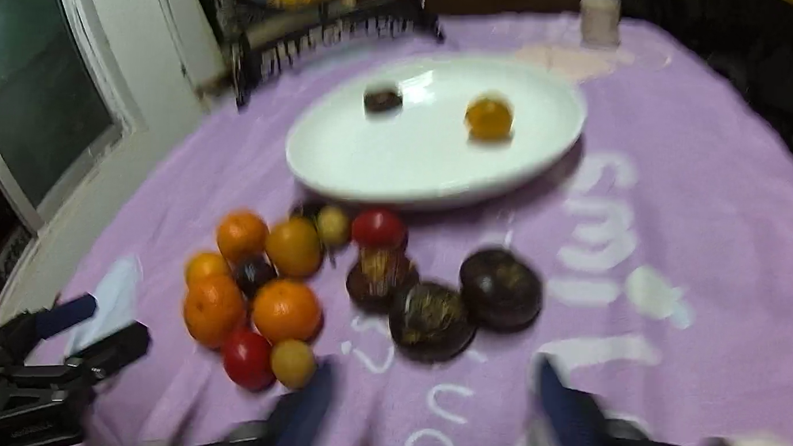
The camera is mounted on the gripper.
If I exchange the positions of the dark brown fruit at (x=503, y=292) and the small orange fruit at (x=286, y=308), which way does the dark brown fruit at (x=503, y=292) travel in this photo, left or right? left
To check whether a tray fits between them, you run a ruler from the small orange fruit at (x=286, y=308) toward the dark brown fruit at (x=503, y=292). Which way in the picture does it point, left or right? right
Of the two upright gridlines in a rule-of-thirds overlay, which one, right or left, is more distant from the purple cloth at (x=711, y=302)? left
